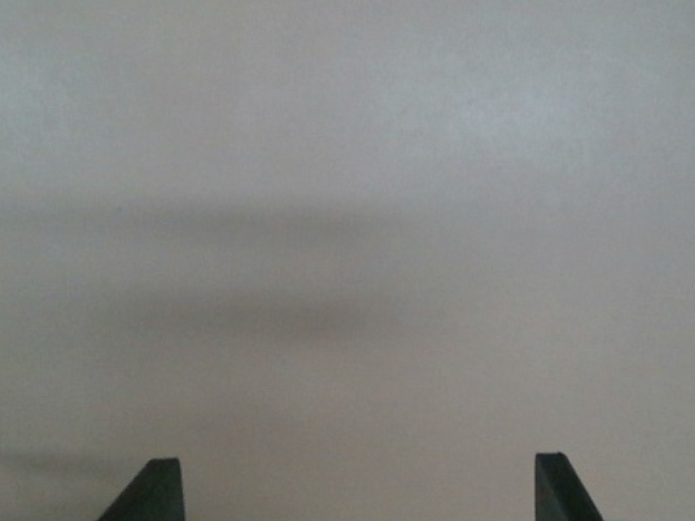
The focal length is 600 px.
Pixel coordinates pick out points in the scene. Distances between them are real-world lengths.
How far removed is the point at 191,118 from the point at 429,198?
0.235 metres

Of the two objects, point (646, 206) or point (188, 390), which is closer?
point (646, 206)

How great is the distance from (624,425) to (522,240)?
21.8cm

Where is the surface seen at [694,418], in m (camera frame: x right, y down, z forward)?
(0.349, 0.160, 0.575)

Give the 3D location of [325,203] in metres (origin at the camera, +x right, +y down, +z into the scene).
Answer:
(-0.020, -0.054, 0.571)

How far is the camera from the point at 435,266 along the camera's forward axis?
0.572 metres

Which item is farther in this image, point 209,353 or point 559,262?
point 209,353

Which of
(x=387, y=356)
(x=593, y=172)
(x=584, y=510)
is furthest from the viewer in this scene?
(x=387, y=356)

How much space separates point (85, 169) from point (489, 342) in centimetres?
42.1

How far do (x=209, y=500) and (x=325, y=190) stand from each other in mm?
341

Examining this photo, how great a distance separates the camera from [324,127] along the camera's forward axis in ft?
1.833

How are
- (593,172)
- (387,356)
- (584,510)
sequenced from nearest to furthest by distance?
(584,510) → (593,172) → (387,356)

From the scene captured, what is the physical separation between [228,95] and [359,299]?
228 millimetres

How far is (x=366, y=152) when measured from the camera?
1.834 ft

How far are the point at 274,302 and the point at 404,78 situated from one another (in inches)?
9.70

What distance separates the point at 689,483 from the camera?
58.7cm

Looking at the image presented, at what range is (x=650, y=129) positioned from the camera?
531mm

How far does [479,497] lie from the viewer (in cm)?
60.9

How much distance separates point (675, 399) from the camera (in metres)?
0.573

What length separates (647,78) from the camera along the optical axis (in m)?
0.523

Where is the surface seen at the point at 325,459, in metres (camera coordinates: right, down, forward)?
(-0.021, 0.202, 0.615)

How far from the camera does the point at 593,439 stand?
0.588 meters

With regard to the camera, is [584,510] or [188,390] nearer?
[584,510]
